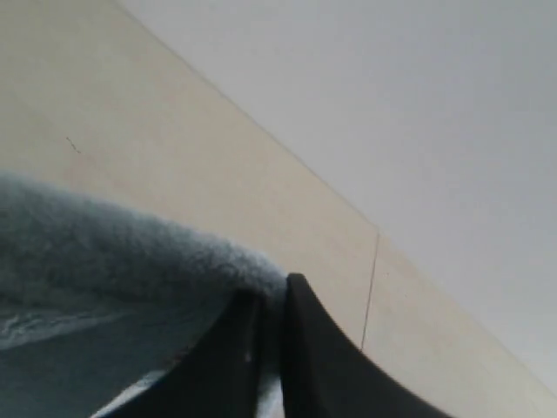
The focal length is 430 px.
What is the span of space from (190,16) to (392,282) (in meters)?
0.521

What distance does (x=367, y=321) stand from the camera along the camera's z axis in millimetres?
648

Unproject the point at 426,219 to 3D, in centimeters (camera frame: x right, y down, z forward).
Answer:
(25.0, 4.7, 71.9)

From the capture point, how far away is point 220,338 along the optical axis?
3.25 inches

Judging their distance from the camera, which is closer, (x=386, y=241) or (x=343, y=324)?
(x=343, y=324)

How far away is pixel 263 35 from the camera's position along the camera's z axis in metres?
0.572

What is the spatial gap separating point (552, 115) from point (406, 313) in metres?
0.369

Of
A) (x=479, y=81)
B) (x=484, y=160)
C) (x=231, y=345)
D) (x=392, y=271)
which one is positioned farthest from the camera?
(x=392, y=271)

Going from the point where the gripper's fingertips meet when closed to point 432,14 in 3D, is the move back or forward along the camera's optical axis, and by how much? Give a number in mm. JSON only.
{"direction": "forward", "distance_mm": 369}

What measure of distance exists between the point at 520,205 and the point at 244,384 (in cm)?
68.1

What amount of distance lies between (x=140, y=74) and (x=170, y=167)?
0.491 ft

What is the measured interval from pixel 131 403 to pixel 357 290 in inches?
24.86

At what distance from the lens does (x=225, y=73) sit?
636 mm

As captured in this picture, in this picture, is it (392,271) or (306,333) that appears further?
(392,271)

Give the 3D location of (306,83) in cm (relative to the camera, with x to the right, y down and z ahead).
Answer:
(4.2, -15.2, 60.6)

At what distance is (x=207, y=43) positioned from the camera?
609 mm

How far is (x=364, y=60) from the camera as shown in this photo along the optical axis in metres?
0.555

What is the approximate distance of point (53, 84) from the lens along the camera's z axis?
511mm

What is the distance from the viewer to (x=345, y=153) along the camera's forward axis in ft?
2.226

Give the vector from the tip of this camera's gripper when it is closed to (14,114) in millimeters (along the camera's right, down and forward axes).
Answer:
(-281, -114, 343)

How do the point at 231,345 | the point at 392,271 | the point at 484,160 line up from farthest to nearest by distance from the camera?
the point at 392,271 > the point at 484,160 > the point at 231,345

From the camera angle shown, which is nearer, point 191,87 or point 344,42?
point 344,42

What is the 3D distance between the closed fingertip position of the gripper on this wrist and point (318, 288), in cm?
50.9

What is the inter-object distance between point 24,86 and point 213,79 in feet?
0.839

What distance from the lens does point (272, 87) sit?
0.629 m

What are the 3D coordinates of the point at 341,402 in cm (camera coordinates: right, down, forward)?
(0.9, 3.1, 6.2)

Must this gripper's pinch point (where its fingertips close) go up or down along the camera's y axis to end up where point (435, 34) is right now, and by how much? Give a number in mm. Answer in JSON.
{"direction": "up", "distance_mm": 214}
